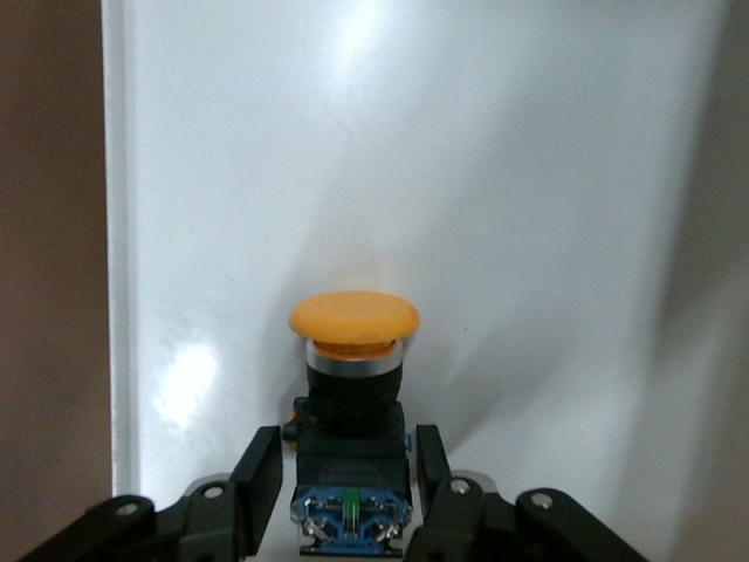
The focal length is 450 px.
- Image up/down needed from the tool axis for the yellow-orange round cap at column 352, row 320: up
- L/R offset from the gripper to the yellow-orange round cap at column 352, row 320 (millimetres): 3 to the right
